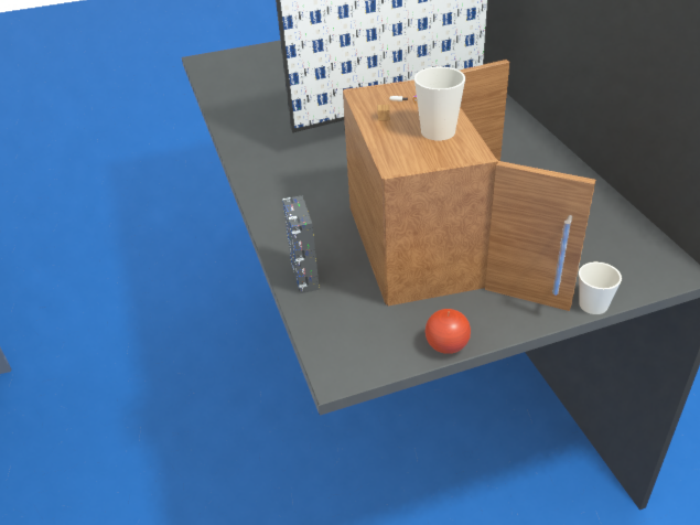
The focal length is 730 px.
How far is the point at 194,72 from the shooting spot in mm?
2278

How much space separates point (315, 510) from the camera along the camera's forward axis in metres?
2.00

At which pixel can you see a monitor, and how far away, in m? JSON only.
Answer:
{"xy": [370, 45], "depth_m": 1.744}

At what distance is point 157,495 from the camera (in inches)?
81.17

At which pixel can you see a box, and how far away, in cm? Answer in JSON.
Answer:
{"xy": [301, 244], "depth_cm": 138.6}

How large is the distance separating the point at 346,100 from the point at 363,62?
0.34 metres

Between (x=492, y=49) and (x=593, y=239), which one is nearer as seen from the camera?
(x=593, y=239)

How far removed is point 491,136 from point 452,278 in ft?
1.41

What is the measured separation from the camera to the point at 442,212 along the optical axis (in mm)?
1303

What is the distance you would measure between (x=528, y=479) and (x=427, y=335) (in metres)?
0.95

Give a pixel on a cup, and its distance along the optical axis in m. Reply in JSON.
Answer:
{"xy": [598, 278], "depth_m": 1.388}

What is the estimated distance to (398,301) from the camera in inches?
55.91

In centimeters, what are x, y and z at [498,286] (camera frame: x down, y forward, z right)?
(4.6, 141.7, 29.2)

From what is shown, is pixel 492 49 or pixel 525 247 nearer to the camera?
pixel 525 247

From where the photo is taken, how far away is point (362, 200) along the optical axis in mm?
1487

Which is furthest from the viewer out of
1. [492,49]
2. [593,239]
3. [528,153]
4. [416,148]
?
[492,49]

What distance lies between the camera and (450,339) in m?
1.27

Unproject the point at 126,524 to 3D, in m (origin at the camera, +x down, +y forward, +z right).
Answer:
(0.711, 1.999, -0.607)

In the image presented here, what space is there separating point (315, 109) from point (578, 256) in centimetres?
78.8

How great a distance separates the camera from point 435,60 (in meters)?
1.84
